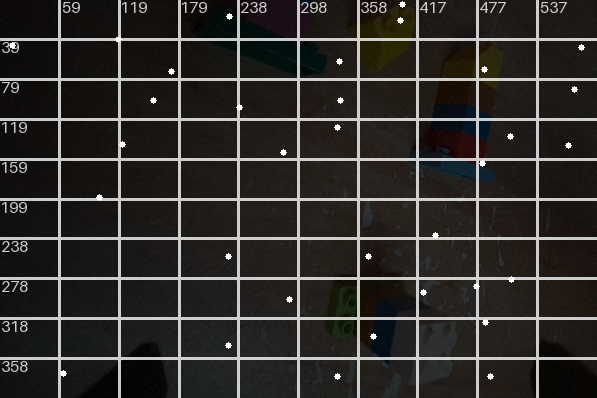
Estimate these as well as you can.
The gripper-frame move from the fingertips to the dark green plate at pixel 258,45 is 42 millimeters left, 44 millimeters up and 124 millimeters forward.
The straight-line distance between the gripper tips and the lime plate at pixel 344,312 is 169 millimeters.
